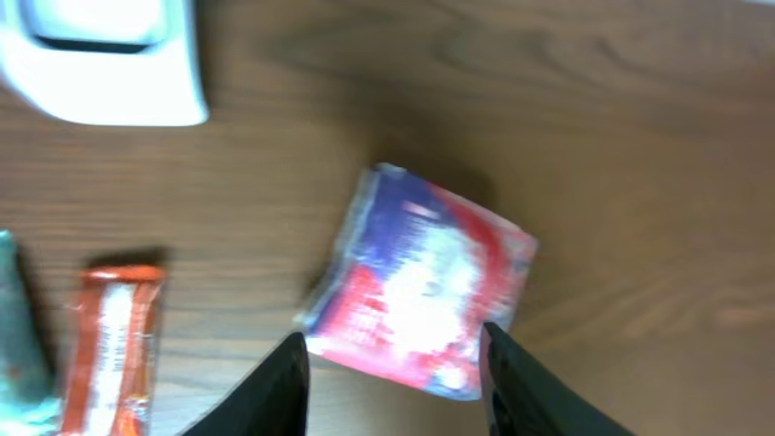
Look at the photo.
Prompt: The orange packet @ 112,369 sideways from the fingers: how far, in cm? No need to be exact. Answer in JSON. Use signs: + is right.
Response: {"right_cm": -17}

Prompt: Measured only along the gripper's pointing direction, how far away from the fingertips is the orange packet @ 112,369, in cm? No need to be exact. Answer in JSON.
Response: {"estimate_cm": 10}

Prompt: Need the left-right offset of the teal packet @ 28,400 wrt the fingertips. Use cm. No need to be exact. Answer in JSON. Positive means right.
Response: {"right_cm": -20}

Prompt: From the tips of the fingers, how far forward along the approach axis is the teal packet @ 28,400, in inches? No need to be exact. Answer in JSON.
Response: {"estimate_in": 3}

